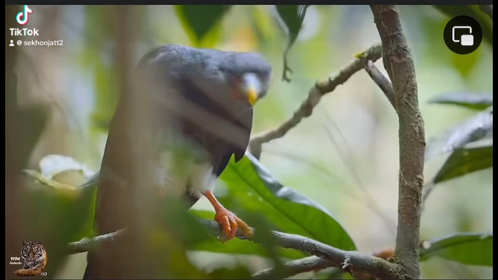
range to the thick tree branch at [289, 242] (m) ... 0.818
